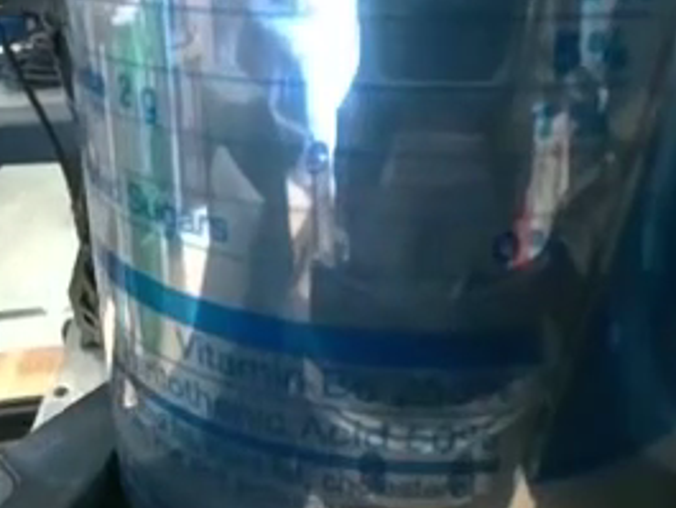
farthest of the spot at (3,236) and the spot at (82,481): the spot at (3,236)
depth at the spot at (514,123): 2.1 inches
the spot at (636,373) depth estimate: 2.5 inches
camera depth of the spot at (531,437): 2.4 inches
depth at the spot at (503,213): 2.2 inches
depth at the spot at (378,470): 2.4 inches
